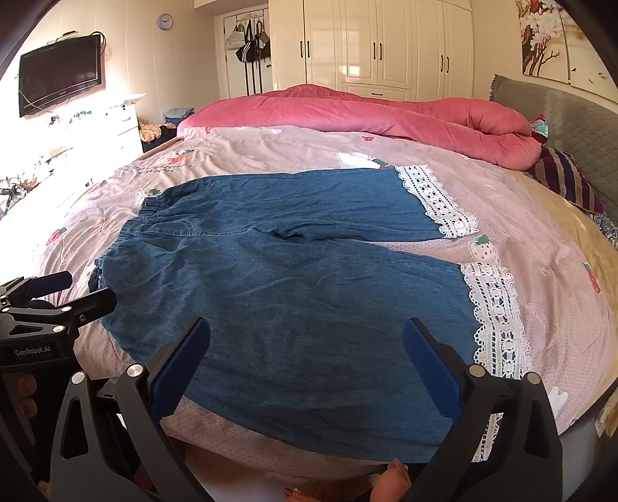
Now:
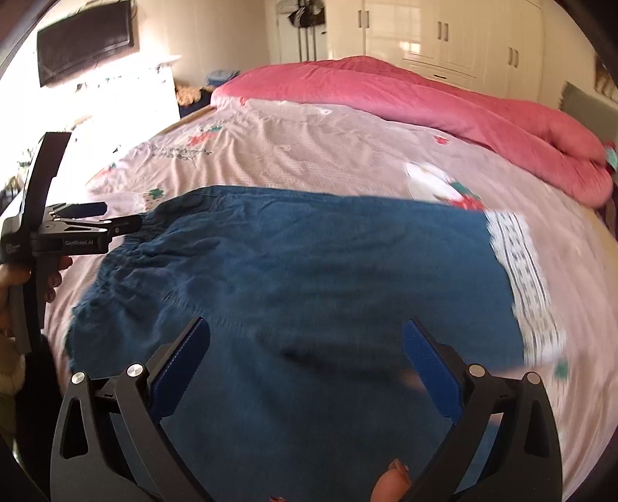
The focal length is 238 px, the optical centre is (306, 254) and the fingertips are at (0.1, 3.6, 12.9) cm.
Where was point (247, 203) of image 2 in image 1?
[231, 183]
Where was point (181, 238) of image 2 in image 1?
[188, 204]
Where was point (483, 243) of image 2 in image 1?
[396, 184]
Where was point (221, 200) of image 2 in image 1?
[211, 185]
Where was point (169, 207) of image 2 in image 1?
[173, 192]
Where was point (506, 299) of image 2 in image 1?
[419, 210]
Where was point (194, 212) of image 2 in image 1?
[193, 193]
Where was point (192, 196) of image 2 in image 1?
[189, 185]
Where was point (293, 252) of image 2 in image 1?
[268, 201]
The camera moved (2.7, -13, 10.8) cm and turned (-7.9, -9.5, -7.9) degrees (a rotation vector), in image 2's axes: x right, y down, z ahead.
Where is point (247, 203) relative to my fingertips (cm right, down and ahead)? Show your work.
In image 1: (231, 183)
Lens distortion: too large to triangulate
Estimated depth ≈ 28.1 cm
Right of the camera ≈ -7.2 cm
Down from the camera ≈ -6.2 cm
Offset = (right, down, depth) - fingertips = (-7.2, -6.2, 28.1) - (0.1, 3.6, 12.9) = (-7.3, -9.8, 15.2) cm
If I closed now, would that point be between the fingertips? no
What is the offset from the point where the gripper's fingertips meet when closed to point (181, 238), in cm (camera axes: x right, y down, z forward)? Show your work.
In image 1: (188, 204)
Lens distortion: too large to triangulate
Estimated depth ≈ 24.2 cm
Right of the camera ≈ -14.1 cm
Down from the camera ≈ -1.8 cm
Offset = (right, down, depth) - fingertips = (-14.1, -1.8, 24.2) - (0.1, 3.6, 12.9) = (-14.2, -5.4, 11.3) cm
If I closed now, would that point be between the fingertips? no
